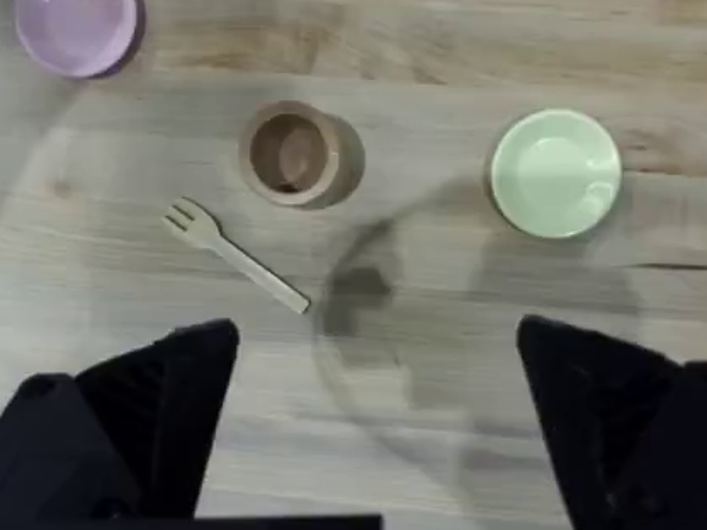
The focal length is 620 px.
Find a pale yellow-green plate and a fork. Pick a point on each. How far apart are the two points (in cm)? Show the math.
Pale yellow-green plate: pixel (556, 167), depth ~ 39.3 cm
Fork: pixel (189, 221), depth ~ 41.4 cm
Difference in the image plane ~ 24.0 cm
Depth difference = 41.4 - 39.3 = 2.1 cm
Total distance = sqrt(difference in the image plane**2 + depth difference**2) = sqrt(24.0**2 + 2.1**2) = 24.1 cm
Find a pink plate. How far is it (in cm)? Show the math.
Pixel: (77, 24)
Opposite edges: (19, 34), (135, 34)
Size in pixels = 135 - 19 = 116 px
Real size ~ 7.8 cm
Distance from the camera = focal length * real size / size in pixels = 620 * 7.8 / 116 = 41.7 cm
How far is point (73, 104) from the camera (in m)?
0.412
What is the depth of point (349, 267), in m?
0.412
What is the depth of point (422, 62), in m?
0.398
